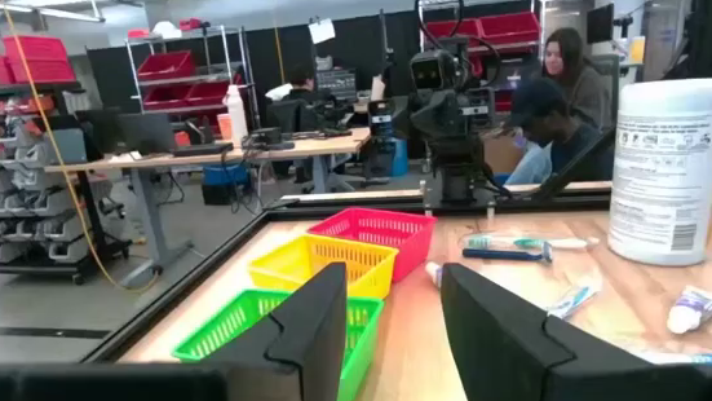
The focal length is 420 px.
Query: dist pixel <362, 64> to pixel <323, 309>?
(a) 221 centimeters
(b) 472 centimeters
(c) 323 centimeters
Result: (b)
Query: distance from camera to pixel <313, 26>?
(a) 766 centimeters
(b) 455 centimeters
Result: (b)
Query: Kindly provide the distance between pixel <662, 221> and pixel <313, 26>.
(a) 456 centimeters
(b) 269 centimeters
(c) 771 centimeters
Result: (a)
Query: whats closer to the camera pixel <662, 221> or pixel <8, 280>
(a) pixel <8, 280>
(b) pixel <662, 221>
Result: (b)
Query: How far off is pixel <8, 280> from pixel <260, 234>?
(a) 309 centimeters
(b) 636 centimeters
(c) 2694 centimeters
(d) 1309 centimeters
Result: (a)
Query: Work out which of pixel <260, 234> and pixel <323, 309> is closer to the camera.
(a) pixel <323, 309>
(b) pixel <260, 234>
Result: (a)
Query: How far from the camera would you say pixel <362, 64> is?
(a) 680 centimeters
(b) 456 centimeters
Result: (b)
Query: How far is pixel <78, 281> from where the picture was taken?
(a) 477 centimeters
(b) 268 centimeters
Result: (b)
